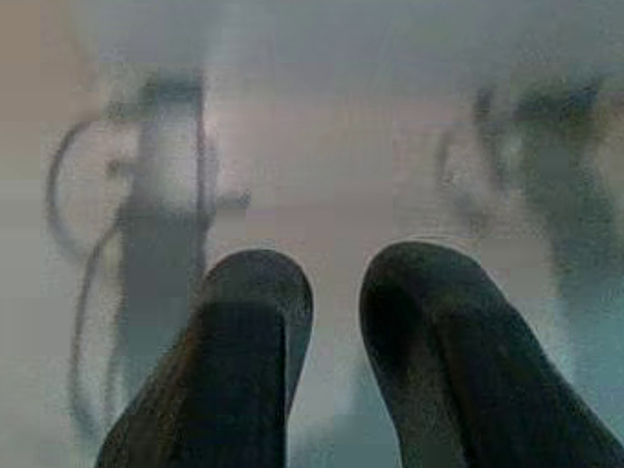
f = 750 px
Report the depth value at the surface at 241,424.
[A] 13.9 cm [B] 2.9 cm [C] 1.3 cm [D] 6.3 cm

[D] 6.3 cm

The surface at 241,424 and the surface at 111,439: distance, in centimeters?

1.3 cm

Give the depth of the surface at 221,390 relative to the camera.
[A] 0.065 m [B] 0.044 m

[A] 0.065 m

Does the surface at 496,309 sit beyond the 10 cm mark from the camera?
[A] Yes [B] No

[B] No

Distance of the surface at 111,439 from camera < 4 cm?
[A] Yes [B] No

[B] No

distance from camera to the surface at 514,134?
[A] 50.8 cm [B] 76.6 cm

[B] 76.6 cm

